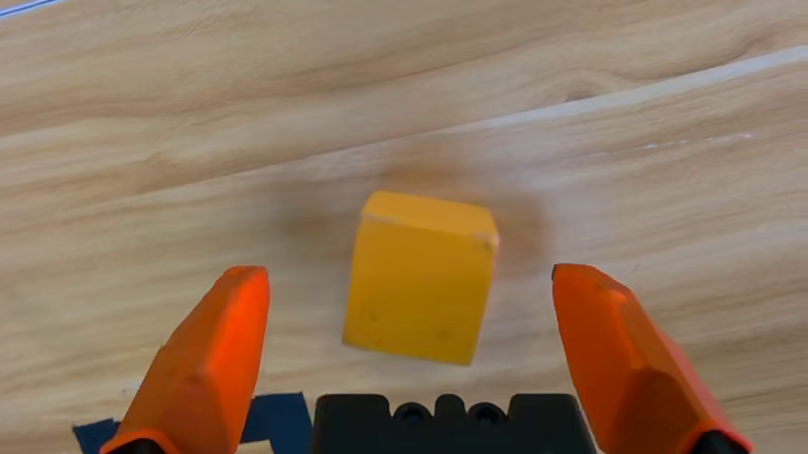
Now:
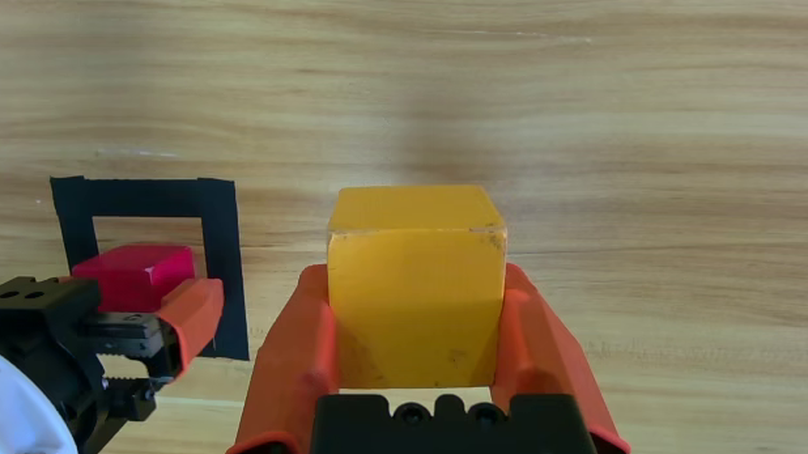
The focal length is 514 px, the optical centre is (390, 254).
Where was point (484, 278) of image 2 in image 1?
moved
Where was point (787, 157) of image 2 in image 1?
out of view
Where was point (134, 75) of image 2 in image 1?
[148, 293]
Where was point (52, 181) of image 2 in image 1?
[76, 430]
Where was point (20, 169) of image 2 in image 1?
[34, 424]
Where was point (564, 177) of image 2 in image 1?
[736, 309]
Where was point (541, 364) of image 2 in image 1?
on the gripper
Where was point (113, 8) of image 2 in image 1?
[105, 220]
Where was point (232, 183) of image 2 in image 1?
[300, 395]
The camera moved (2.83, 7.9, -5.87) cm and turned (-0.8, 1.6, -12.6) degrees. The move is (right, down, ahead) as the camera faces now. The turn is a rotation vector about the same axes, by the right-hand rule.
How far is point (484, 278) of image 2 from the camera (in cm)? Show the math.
Same point in image 1: it moved, so can't triangulate
Depth by eye ~ 11.9 cm
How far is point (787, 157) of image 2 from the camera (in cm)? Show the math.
Same point in image 1: out of view, so can't triangulate
Depth by eye ~ 22.9 cm
